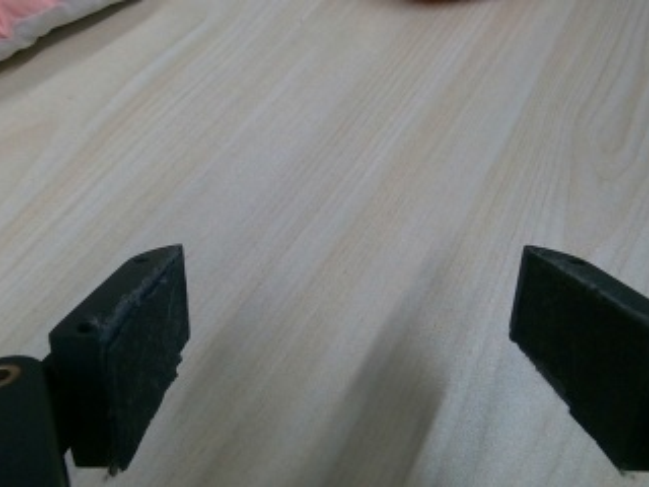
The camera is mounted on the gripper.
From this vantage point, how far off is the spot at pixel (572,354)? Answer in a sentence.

The spot at pixel (572,354) sits 8.0 centimetres from the camera.

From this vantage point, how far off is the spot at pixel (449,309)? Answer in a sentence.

The spot at pixel (449,309) sits 13.2 centimetres from the camera.

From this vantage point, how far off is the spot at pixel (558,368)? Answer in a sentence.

The spot at pixel (558,368) sits 8.3 centimetres from the camera.

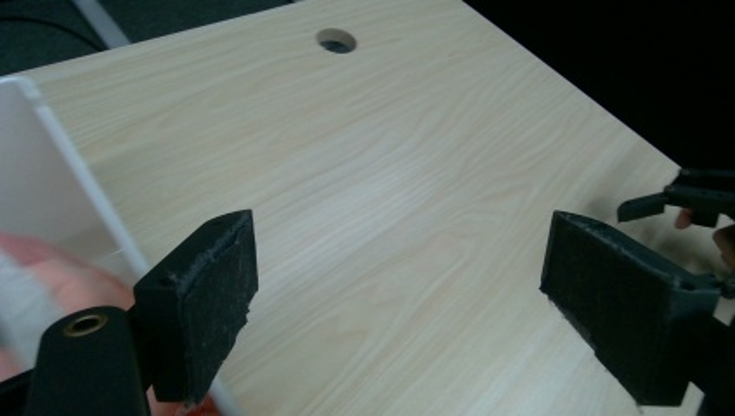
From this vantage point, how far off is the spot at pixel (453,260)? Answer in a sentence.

The spot at pixel (453,260) sits 32.8 centimetres from the camera.

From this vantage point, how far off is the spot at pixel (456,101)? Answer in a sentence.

The spot at pixel (456,101) sits 44.5 centimetres from the camera.

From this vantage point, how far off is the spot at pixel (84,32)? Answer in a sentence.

The spot at pixel (84,32) sits 122.0 centimetres from the camera.

